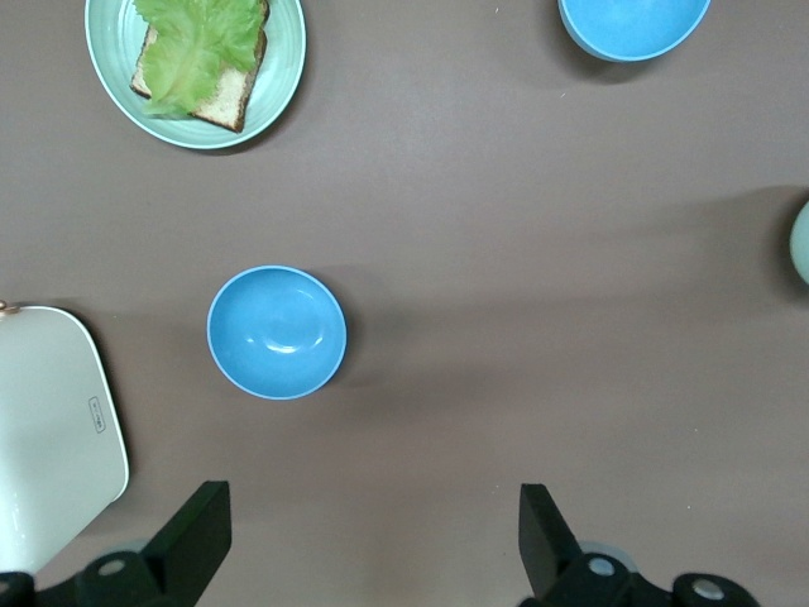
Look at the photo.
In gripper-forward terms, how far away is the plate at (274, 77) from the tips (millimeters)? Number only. 326
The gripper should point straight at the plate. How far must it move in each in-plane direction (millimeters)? left 118 / up 256
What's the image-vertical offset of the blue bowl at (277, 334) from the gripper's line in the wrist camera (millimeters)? up 5
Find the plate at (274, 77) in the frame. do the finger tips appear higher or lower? lower
